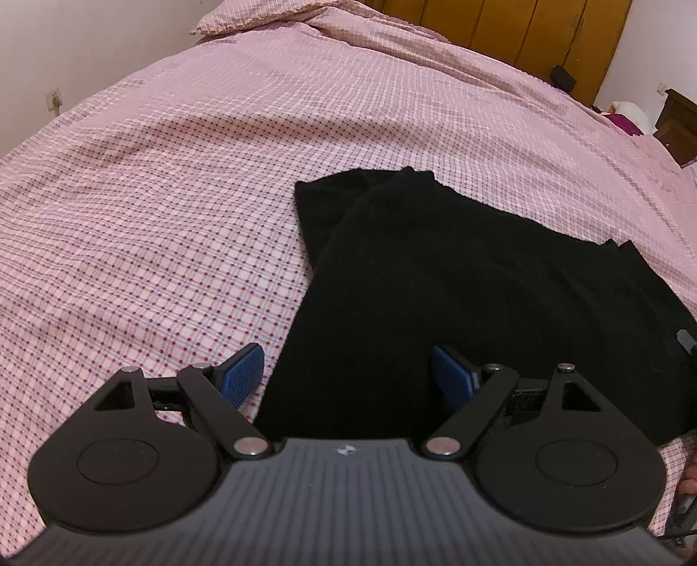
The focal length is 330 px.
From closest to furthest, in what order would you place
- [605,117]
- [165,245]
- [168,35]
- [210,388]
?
[210,388] → [165,245] → [605,117] → [168,35]

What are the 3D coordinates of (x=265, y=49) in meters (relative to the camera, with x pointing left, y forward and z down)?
(0.170, 0.546, -0.472)

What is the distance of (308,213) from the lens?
228mm

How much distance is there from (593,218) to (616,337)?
237 mm

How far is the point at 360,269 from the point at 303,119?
21.0 cm

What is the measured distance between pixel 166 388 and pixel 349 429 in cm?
7.7

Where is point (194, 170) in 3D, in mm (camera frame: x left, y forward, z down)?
(136, 258, -94)

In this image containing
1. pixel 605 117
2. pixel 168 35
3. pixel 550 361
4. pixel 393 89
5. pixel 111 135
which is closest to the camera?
pixel 550 361

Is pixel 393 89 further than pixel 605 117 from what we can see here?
No

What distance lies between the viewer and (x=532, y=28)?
169.0 centimetres

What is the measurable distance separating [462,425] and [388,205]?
0.577ft

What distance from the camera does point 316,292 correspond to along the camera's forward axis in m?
0.16

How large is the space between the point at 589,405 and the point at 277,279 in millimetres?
176

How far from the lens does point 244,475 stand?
5.1cm

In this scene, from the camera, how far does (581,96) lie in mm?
1965

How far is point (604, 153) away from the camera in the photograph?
0.59 meters

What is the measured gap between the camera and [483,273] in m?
0.20

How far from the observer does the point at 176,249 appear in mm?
195

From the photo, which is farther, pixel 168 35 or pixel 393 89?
pixel 168 35

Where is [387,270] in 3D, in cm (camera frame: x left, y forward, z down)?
(-2.2, 18.1, -0.3)

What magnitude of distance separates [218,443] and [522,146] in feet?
1.58

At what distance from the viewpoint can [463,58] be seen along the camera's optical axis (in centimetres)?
69.9

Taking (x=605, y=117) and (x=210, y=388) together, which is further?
(x=605, y=117)
